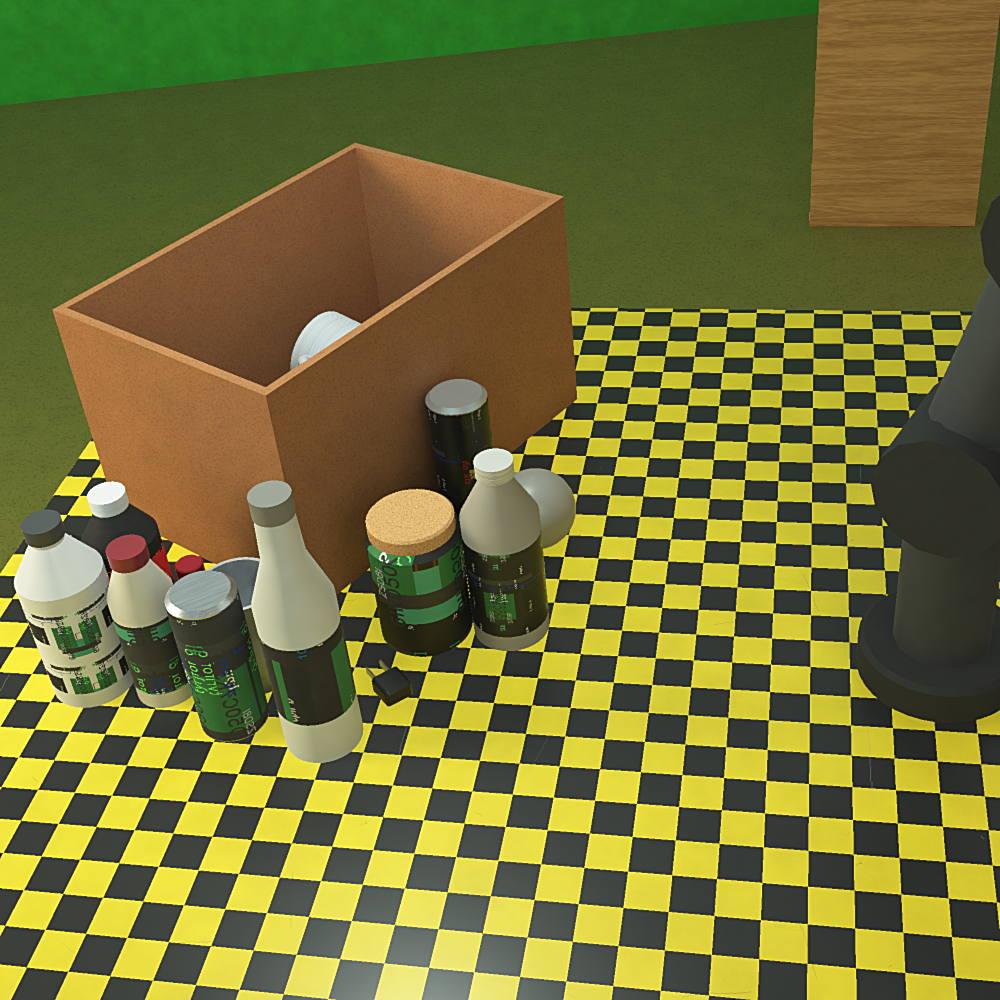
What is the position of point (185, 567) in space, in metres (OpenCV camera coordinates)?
(-0.262, 0.056, 1.214)

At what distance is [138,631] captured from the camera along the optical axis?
43.50 inches

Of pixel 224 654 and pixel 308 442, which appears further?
pixel 308 442

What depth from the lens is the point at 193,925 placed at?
3.228 feet

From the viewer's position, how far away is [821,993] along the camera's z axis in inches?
35.47

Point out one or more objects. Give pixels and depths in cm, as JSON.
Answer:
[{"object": "plug", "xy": [390, 684], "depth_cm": 112.9}]

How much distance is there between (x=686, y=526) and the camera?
1278mm

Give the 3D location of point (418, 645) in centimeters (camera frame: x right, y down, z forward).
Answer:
(-6.5, 11.6, 115.9)

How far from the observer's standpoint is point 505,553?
111.0 centimetres

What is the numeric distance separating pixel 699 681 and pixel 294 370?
0.394 m

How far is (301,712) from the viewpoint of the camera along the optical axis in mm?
1061

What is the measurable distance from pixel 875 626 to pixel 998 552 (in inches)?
5.03

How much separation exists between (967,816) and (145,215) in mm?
2789

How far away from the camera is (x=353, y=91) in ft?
12.754

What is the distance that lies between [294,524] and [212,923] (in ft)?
0.903

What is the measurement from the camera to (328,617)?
1.024 meters

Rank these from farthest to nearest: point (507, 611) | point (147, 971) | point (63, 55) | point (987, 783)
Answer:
point (63, 55) → point (507, 611) → point (987, 783) → point (147, 971)

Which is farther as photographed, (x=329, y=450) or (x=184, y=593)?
(x=329, y=450)
